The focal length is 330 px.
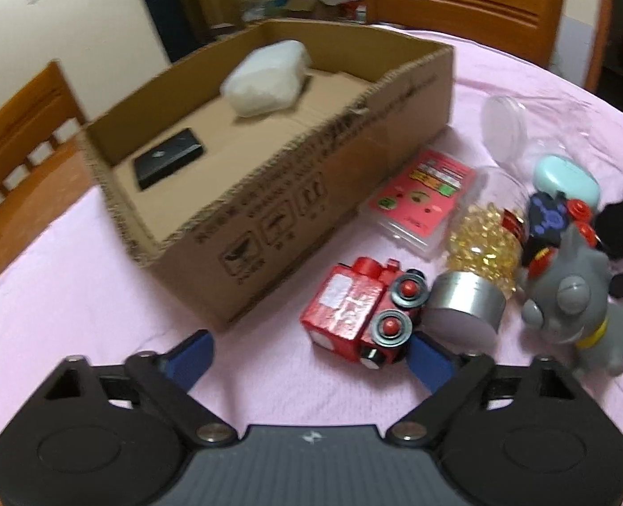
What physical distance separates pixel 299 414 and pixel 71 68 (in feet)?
6.66

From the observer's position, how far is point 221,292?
0.16 metres

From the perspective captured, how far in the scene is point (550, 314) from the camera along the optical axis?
0.12 meters

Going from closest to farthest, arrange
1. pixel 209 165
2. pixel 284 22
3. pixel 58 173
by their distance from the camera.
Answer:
pixel 209 165 < pixel 284 22 < pixel 58 173

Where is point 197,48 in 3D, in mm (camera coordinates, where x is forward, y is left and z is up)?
(3069, 1279, 2309)

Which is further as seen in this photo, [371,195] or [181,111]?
[181,111]

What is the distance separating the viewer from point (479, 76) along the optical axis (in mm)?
302

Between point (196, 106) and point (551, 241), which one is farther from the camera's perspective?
point (196, 106)

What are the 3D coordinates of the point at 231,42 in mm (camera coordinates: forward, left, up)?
(314, 90, 239)

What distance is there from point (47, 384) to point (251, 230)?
0.359ft

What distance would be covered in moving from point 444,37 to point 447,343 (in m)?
0.44

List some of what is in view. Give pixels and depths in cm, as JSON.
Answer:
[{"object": "red train", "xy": [362, 311], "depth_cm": 14.7}]

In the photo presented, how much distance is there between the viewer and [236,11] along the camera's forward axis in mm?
2882

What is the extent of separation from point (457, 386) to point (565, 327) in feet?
0.28

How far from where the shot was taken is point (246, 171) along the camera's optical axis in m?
0.24

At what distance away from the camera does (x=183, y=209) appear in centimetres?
22.8

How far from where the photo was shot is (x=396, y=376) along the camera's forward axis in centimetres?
15.2

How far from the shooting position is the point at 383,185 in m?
0.21
